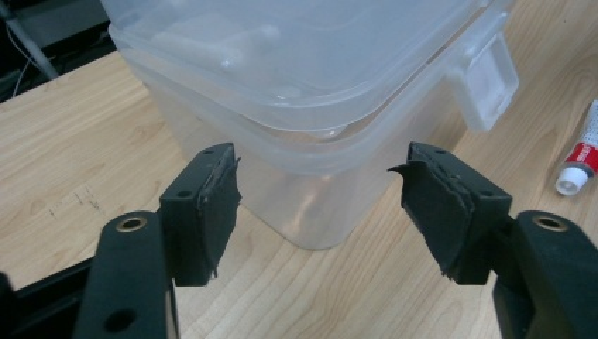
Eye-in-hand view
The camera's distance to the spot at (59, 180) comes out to 0.264 meters.
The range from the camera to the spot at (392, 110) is 0.160 meters.
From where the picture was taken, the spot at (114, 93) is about 0.342 meters away.
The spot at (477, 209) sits 0.073 meters from the camera.
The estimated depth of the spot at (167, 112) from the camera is 0.230 meters.
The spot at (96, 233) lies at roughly 0.227 meters from the camera.
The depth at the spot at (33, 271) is 0.211 meters.
